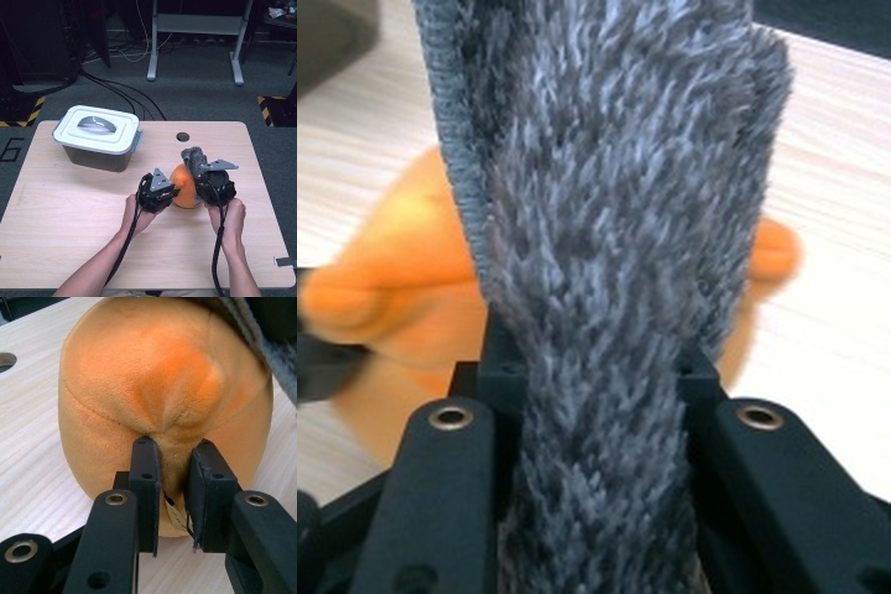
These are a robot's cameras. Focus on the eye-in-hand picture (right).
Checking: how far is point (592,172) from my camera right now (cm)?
7 centimetres from the camera.
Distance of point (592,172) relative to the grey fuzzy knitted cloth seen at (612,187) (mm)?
It's about 3 millimetres.
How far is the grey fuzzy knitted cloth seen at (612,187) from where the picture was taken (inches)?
3 inches, roughly.
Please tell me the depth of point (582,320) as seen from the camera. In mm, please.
That's 73 millimetres.
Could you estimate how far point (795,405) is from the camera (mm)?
Estimated at 251 millimetres.
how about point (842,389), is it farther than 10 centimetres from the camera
Yes.
